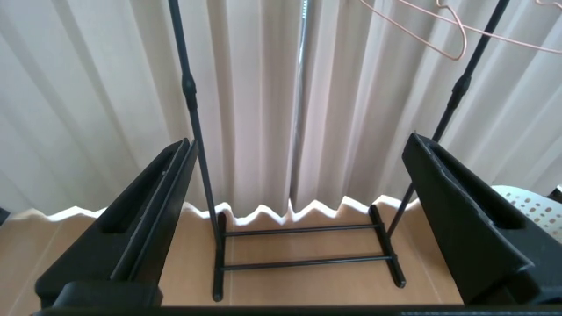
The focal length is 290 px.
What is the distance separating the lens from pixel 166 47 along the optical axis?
0.85 meters

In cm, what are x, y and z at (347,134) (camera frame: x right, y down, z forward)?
(26.1, -8.7, 110.2)

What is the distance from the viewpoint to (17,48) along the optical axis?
830 millimetres

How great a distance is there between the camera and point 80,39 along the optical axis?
2.667ft

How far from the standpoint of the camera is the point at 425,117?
1.15 meters

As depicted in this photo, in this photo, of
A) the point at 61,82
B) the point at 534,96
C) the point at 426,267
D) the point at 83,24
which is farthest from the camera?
the point at 426,267

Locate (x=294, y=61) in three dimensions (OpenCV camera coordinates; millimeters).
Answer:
(47, -293, 872)

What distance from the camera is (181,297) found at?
1.13 meters

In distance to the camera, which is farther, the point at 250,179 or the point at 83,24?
the point at 250,179

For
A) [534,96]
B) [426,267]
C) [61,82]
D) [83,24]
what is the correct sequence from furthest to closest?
[426,267]
[534,96]
[61,82]
[83,24]

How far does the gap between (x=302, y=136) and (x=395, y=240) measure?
709mm

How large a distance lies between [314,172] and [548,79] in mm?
915

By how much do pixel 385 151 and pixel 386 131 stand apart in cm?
10.2

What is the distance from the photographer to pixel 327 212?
145.0 cm

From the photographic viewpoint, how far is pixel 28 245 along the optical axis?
4.255 ft

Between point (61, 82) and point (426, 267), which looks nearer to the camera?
point (61, 82)

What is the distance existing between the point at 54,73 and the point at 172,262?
2.741 ft

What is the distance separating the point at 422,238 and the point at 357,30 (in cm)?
101.8

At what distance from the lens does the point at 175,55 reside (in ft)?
2.84

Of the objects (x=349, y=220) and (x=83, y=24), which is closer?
(x=83, y=24)

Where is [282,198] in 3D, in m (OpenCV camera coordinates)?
(0.015, 0.189, 1.317)

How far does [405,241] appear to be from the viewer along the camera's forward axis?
4.385 feet

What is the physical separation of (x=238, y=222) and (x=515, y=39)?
1281 millimetres
